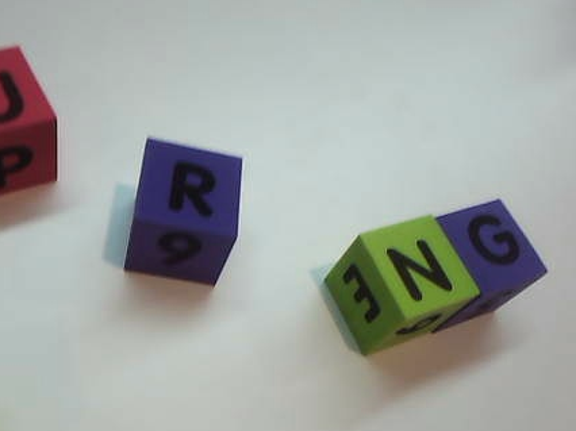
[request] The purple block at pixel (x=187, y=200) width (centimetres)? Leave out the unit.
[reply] 5.0
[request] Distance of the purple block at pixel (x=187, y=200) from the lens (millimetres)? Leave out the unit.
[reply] 300
